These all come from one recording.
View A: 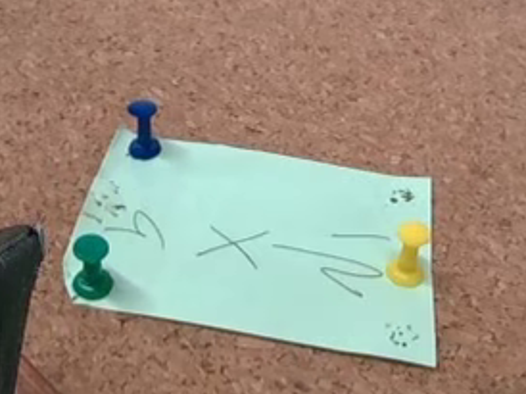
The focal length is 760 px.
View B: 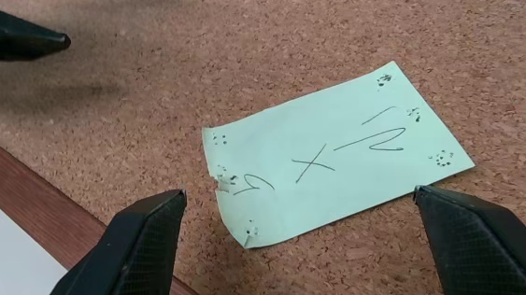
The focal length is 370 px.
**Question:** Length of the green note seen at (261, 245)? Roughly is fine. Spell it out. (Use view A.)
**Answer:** Seventy-six millimetres

